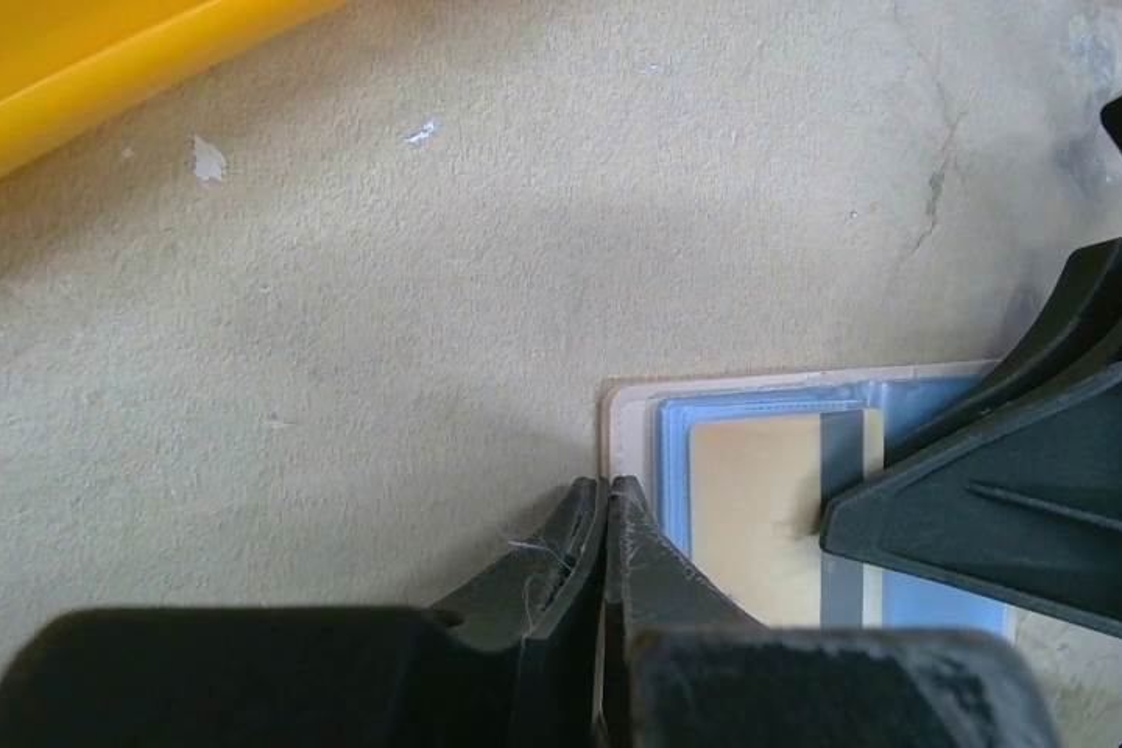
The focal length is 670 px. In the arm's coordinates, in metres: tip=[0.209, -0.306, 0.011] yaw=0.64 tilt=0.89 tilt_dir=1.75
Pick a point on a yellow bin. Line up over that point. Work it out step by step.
Yellow bin: at (75, 58)
Where the gripper would land: (594, 487)
Error right in the image ≈ -0.084 m
Error up in the image ≈ 0.066 m
Image right, in the arm's axes = (cos(yaw), sin(yaw)) = (cos(0.64), sin(0.64)) = (0.802, 0.597)
Image up, in the arm's axes = (-sin(yaw), cos(yaw)) = (-0.597, 0.802)
Move = error right × image right + error up × image up = -0.084 × (0.802, 0.597) + 0.066 × (-0.597, 0.802) = (-0.107, 0.003) m
New position = tip + move = (0.209, -0.306) + (-0.107, 0.003) = (0.102, -0.303) m
Distance to move = √((-0.107)² + 0.003²) = 0.107 m
Already lined up (within 0.02 m)? 0.107 ≥ 0.02, so no
